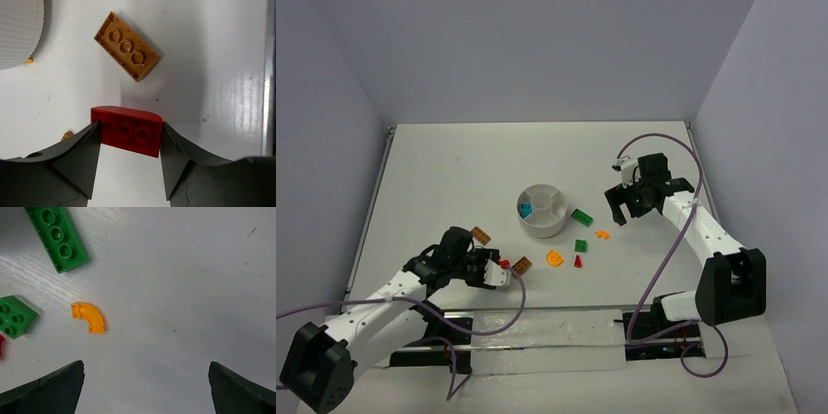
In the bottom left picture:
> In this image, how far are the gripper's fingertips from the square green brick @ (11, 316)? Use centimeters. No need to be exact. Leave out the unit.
16
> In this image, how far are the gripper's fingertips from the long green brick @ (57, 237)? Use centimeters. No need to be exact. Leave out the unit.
15
